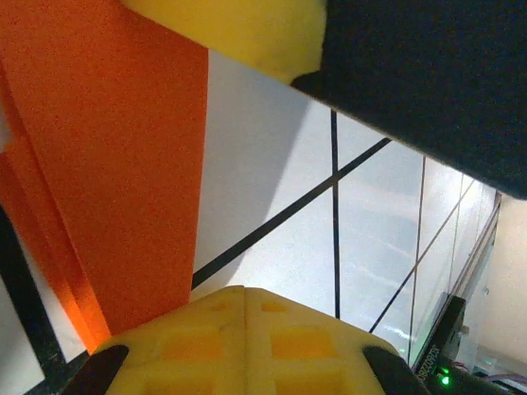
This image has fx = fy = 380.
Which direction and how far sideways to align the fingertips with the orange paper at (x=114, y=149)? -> 23 mm left, more or less.
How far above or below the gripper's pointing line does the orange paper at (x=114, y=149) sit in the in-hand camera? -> 46 mm up in the wrist view.
